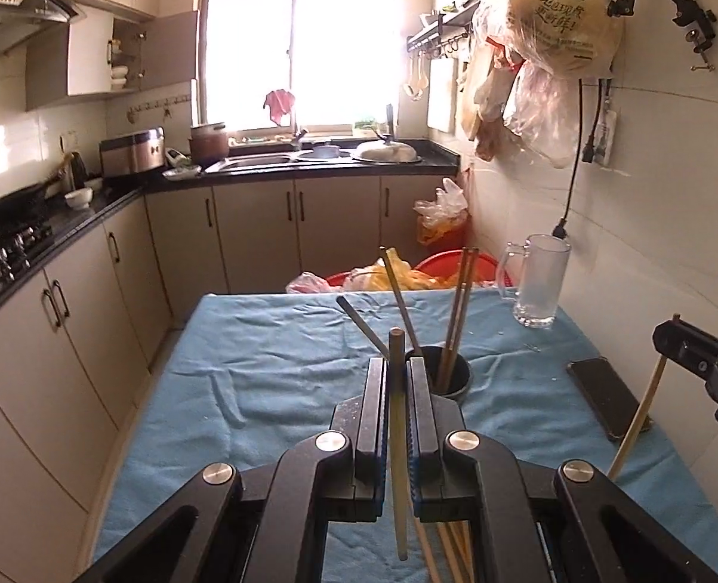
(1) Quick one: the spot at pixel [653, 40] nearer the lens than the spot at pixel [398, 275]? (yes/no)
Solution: yes
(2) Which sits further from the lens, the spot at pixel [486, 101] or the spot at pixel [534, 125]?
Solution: Comparing the spot at pixel [534, 125] with the spot at pixel [486, 101], the object at greater depth is the spot at pixel [486, 101].
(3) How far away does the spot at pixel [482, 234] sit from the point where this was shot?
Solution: The distance from the camera to the spot at pixel [482, 234] is 51.9 inches.
